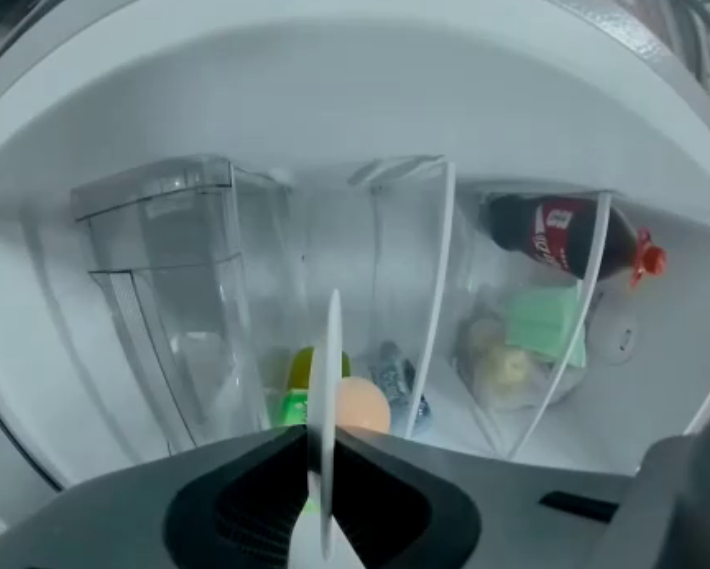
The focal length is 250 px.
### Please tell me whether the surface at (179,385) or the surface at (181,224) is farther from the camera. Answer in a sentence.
Between the surface at (179,385) and the surface at (181,224), the one lying at greater depth is the surface at (179,385).

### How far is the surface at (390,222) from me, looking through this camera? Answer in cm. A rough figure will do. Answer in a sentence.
In camera coordinates, the surface at (390,222) has a depth of 47 centimeters.

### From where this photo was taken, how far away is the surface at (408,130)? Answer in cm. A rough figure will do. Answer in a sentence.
The range from the camera to the surface at (408,130) is 12 centimeters.

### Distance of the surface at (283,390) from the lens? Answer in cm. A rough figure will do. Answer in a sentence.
The range from the camera to the surface at (283,390) is 36 centimeters.

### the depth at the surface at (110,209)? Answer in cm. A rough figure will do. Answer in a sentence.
The surface at (110,209) lies at roughly 13 centimeters from the camera.

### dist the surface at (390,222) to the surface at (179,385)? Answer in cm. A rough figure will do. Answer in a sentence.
The distance separating the surface at (390,222) and the surface at (179,385) is roughly 42 centimeters.

